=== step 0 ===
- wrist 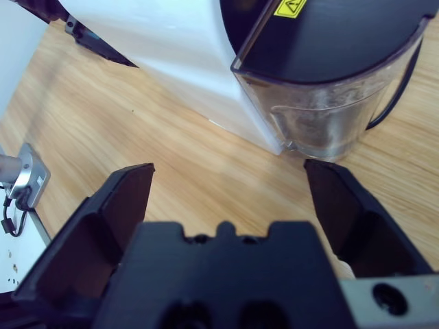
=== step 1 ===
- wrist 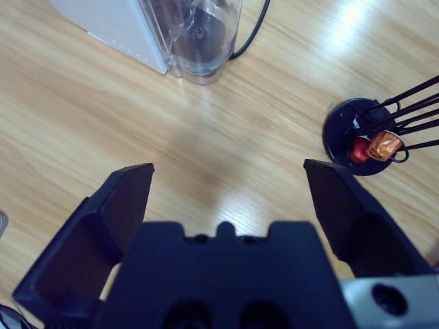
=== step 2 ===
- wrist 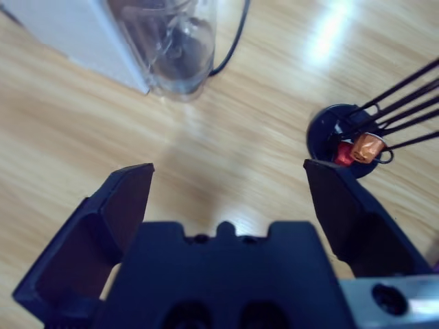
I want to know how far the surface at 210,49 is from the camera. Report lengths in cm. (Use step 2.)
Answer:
23 cm from the camera.
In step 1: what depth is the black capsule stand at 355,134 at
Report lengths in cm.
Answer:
27 cm.
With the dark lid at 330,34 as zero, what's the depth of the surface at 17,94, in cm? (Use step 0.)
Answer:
It's 57 cm deeper.
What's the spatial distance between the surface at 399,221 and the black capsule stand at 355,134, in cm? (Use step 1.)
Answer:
I get 15 cm.
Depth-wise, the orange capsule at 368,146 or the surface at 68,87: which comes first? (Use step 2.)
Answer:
The orange capsule at 368,146 is the nearer one.
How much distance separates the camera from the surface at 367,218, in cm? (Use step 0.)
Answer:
Estimated at 7 cm.
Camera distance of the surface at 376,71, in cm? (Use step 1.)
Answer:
Roughly 30 cm from the viewpoint.
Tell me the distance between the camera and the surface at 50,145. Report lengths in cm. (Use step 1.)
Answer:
27 cm.
